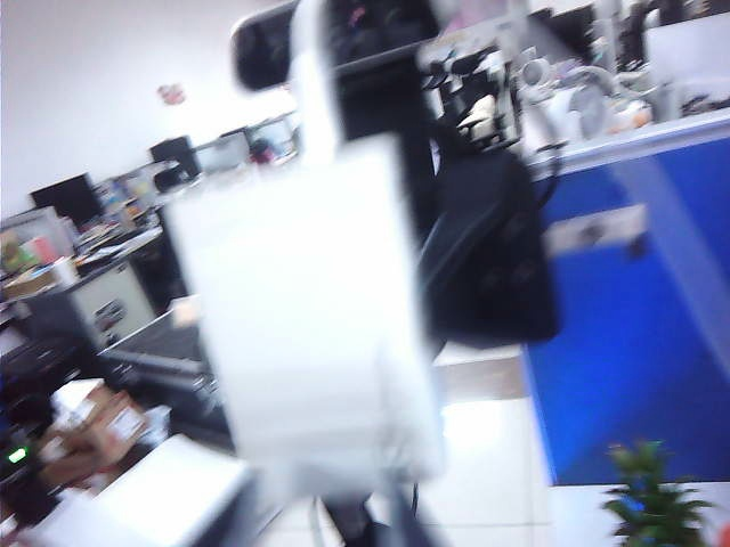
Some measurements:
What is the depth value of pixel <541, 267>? 16 cm
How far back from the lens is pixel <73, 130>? 371 cm
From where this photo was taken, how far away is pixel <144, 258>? 294 cm
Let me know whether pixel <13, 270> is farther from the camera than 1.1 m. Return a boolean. true
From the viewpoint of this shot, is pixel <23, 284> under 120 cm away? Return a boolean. false
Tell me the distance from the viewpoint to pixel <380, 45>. 17 cm
